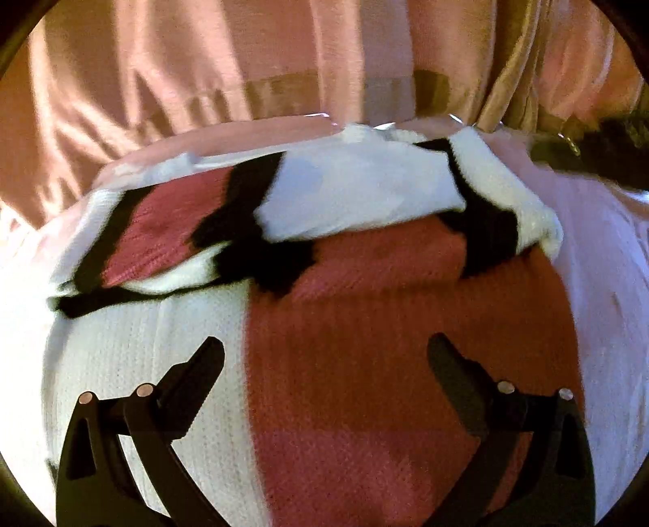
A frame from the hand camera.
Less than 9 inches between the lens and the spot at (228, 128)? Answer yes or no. no
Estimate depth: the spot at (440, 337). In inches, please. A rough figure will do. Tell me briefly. Around 4 inches.
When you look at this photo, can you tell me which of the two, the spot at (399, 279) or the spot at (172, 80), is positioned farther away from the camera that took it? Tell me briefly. The spot at (172, 80) is the more distant one.
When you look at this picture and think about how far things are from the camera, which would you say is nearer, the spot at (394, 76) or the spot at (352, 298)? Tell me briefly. It looks like the spot at (352, 298) is nearer.
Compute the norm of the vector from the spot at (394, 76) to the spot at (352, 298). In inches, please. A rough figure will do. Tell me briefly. Close to 11 inches.
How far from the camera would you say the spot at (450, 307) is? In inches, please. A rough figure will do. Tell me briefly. 5 inches.
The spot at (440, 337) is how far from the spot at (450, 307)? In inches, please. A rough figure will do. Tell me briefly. roughly 2 inches
